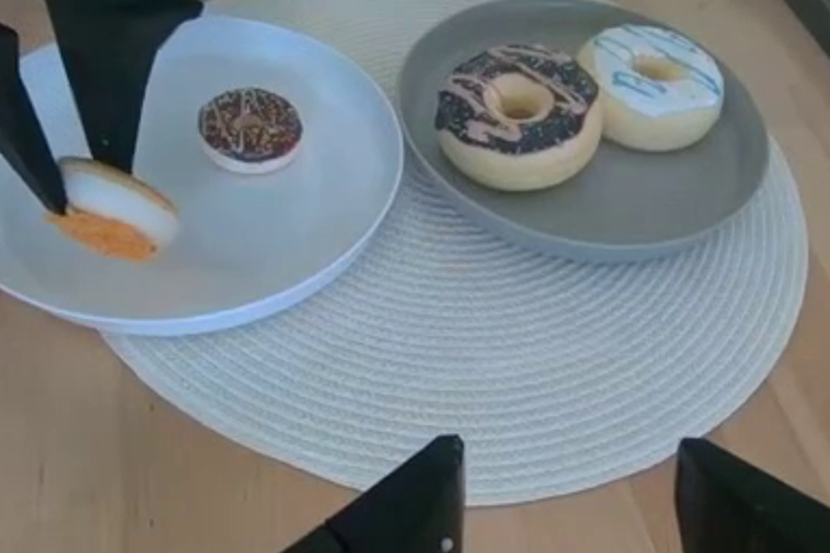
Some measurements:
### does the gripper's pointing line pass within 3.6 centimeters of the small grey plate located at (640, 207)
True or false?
False

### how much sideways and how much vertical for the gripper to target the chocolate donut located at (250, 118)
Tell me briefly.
Go 13.0 centimeters left and 4.9 centimeters up.

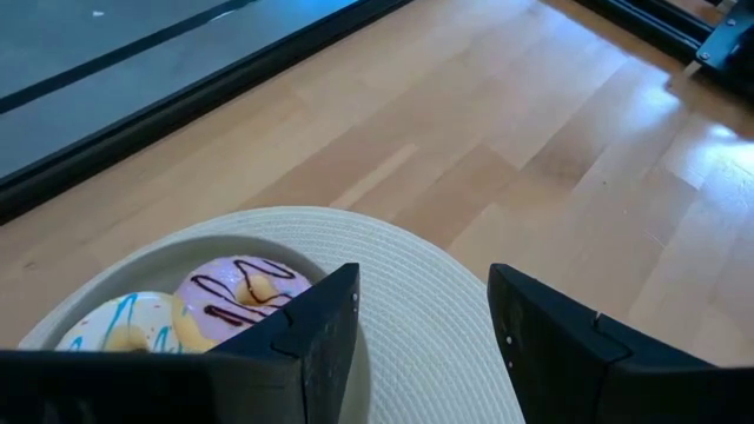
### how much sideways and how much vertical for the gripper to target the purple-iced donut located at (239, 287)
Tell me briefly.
Go 9.2 centimeters left and 5.9 centimeters down.

